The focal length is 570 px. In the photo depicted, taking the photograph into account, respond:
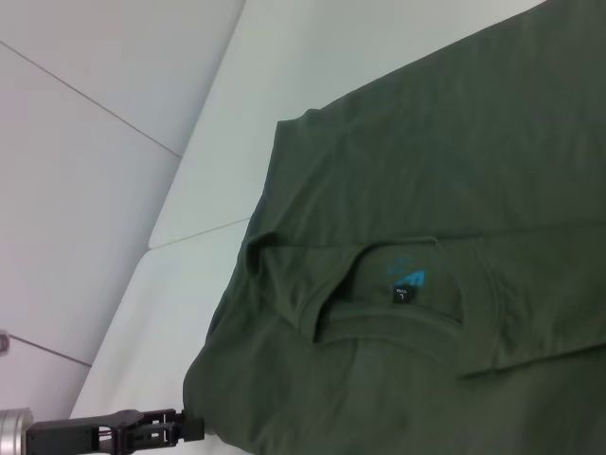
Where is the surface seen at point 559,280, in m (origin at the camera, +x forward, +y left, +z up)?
(0.350, -0.151, -0.030)

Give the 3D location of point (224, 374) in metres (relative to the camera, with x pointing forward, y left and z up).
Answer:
(0.568, 0.083, -0.143)

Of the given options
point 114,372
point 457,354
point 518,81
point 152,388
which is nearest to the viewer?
point 457,354

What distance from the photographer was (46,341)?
0.868 m

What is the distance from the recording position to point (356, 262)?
1.650ft

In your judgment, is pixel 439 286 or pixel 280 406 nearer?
pixel 439 286

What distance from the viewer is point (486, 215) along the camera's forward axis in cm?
41.7

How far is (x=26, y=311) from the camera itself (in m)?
0.855

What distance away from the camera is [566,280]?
0.346 m

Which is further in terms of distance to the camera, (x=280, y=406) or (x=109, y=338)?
(x=109, y=338)

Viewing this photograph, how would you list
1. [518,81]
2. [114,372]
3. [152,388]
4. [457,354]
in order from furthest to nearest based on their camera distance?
[114,372] → [152,388] → [518,81] → [457,354]

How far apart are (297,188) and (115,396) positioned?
0.378 meters

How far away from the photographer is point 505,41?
0.496 meters

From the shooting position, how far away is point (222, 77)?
3.478 feet

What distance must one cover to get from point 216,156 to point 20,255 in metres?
0.323

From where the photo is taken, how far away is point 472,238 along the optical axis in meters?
0.417

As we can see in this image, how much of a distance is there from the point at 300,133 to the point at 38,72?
0.471 m

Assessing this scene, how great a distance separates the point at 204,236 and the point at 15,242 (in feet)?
0.977

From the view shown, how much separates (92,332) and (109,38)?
19.11 inches

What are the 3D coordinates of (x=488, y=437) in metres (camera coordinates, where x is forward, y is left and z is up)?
(0.335, -0.103, -0.120)

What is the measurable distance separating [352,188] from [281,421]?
226mm

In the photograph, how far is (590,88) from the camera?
0.402 metres

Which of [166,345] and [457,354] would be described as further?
[166,345]
